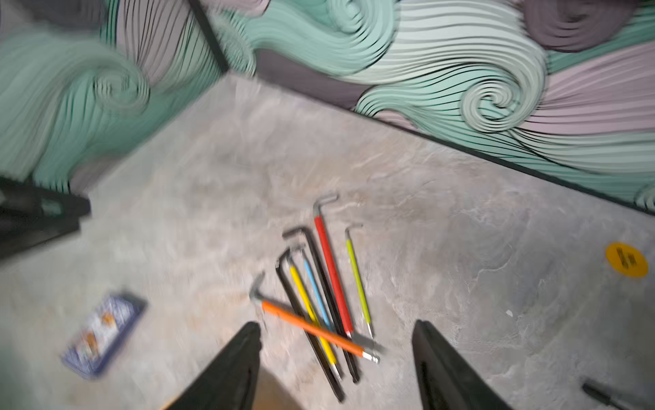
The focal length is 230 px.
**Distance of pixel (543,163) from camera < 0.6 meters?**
Yes.

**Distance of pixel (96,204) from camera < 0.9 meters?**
Yes.

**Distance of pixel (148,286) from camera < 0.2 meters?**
No.

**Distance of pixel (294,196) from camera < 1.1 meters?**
Yes.

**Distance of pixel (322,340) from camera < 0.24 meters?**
No.

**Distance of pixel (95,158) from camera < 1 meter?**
Yes.

